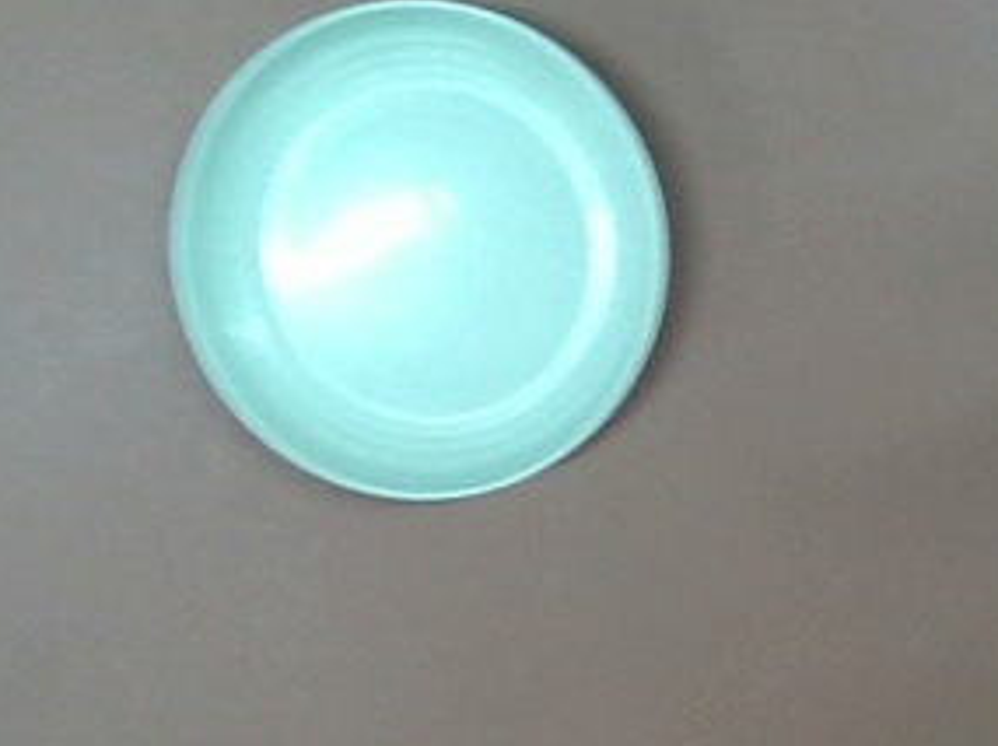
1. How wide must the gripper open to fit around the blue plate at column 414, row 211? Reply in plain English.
The true width of the blue plate at column 414, row 211 is 20.2 centimeters.
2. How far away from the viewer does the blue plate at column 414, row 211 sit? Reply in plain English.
Along the camera's viewing axis, the blue plate at column 414, row 211 is 56.3 centimeters out.
